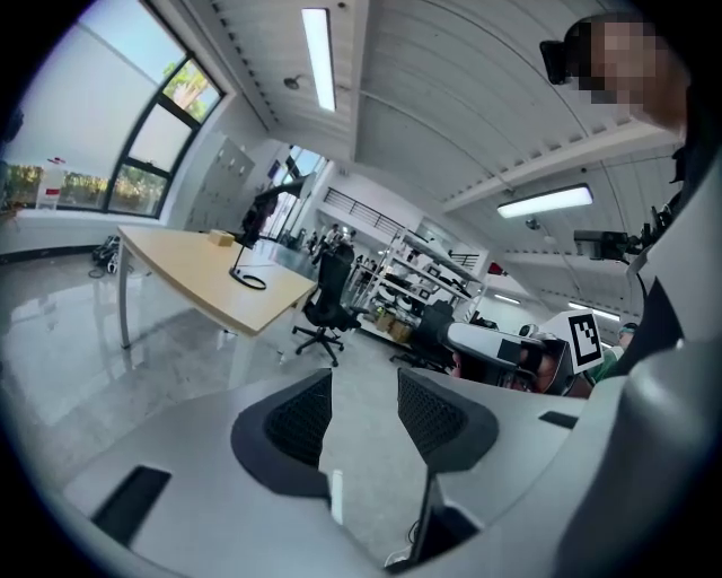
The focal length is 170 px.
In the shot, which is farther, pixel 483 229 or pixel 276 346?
pixel 483 229

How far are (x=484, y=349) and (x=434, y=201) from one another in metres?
3.517

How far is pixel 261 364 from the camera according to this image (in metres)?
1.203

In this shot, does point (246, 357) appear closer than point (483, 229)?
Yes

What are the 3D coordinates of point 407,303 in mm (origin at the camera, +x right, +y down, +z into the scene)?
(808, 264, 2858)

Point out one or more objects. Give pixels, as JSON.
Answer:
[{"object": "lamp", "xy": [251, 231]}]

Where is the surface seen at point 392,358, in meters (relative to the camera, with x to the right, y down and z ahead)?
(0.451, 1.019, 2.329)

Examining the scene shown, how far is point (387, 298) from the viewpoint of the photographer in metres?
2.705

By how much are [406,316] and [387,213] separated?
3.351 meters

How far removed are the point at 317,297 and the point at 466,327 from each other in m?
1.588

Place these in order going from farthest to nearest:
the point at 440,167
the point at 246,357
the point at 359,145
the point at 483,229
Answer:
1. the point at 483,229
2. the point at 359,145
3. the point at 440,167
4. the point at 246,357

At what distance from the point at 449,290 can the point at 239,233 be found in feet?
15.172

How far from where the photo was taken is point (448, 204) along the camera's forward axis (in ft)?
8.872

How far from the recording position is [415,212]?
4.755 m

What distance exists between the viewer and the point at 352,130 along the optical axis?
6.018 ft

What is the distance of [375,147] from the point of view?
225.7 centimetres

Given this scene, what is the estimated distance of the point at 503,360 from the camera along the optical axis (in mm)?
123

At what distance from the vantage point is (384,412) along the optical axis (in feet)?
4.331
